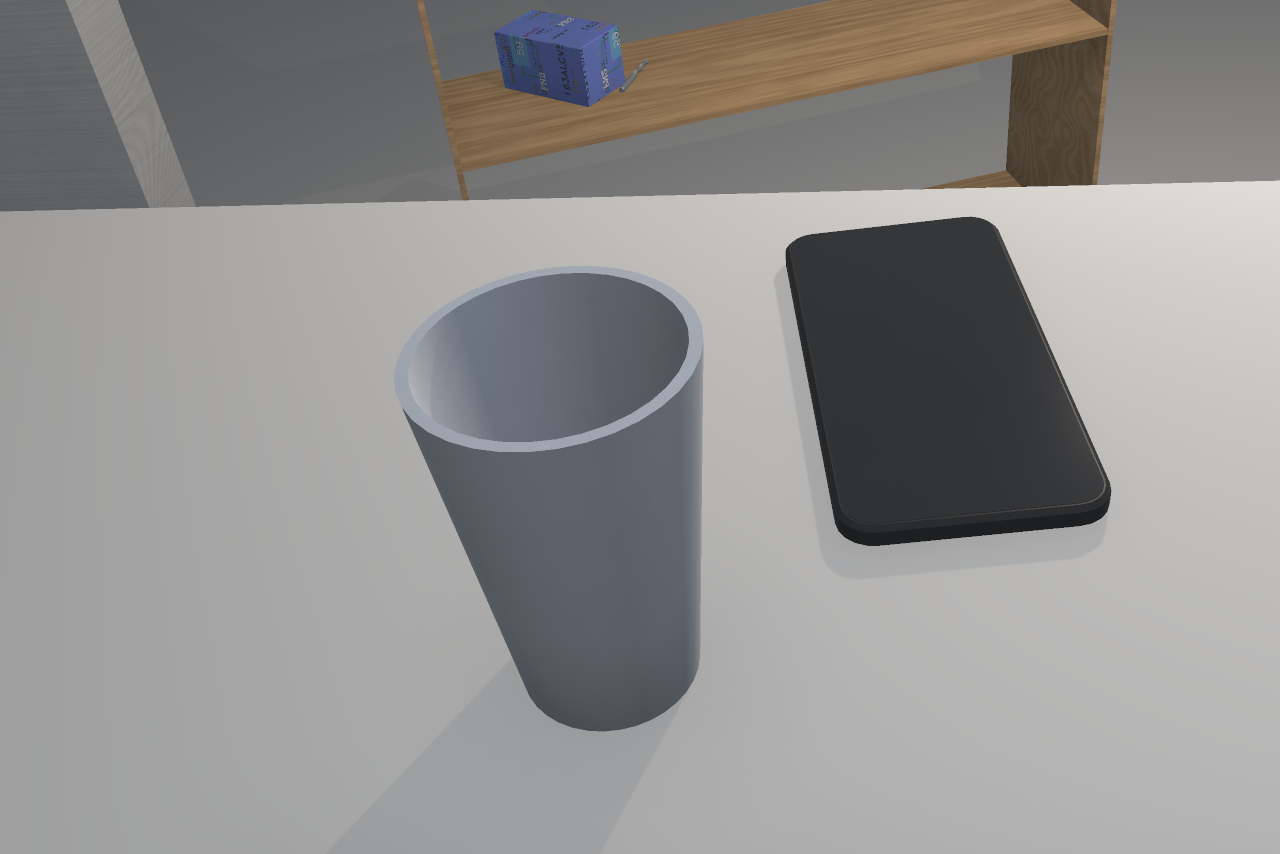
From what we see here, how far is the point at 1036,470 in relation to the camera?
36.4 centimetres

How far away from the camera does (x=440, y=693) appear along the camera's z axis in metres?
0.339

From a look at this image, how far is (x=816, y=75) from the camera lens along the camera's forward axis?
1387mm

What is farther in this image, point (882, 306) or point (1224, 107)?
point (1224, 107)

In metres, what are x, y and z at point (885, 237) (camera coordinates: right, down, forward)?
(0.087, -0.067, 0.466)

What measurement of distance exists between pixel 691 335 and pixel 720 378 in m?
0.151

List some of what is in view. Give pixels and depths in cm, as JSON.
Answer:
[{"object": "phone", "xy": [936, 387], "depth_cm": 39.8}]

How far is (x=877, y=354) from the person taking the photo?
1.358 feet

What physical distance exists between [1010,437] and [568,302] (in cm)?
14.4

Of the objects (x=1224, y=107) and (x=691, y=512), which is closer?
(x=691, y=512)

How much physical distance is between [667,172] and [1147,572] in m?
1.560

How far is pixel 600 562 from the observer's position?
0.916 ft

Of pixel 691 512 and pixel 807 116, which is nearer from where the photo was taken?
pixel 691 512

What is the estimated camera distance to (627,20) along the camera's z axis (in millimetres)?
2289

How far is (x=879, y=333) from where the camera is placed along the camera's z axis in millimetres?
422

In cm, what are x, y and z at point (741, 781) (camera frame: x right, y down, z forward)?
(2.4, 8.3, 30.7)

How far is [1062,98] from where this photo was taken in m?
1.526

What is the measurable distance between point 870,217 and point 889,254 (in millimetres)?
41
